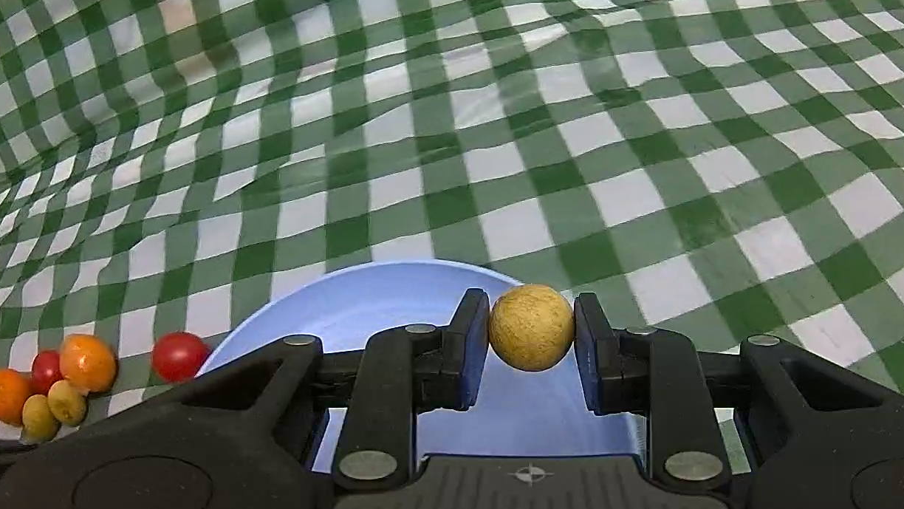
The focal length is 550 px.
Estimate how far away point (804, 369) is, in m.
0.079
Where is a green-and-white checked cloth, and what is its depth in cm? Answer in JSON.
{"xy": [719, 142], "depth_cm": 31.2}
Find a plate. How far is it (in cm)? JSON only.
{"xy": [522, 415], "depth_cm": 20.6}
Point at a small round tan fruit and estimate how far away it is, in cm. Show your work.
Location: (530, 325)
Opposite edges: (531, 284), (531, 371)
Size in the image = 371 - 284 = 87 px
True size ≈ 2.1 cm
Distance from the camera = focal length · true size / size in the image = 550 · 2.1 / 87 = 13.3 cm
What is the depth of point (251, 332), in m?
0.228
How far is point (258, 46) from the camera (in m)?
0.440
